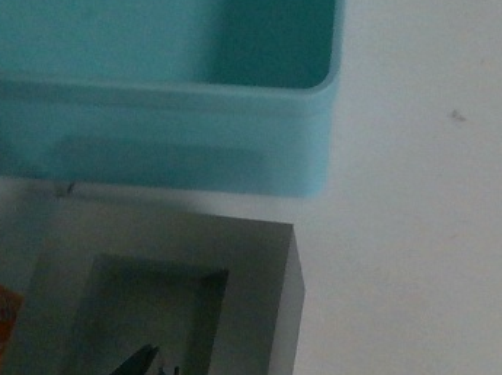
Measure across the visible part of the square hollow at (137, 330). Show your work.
Actual size ≈ 4.9 cm
Edges: (76, 318), (212, 346)
Apparent size = √((212 - 76)² + (346 - 318)²) = 139 px
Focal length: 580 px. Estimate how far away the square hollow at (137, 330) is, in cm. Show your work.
Depth = focal length · actual size / apparent size = 580 · 4.9 / 139 = 20.4 cm
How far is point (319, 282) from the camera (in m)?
0.29
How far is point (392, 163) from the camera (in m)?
0.32
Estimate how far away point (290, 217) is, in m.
0.30
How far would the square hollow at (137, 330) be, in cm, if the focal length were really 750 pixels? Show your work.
Depth = focal length · actual size / apparent size = 750 · 4.9 / 139 = 26.4 cm
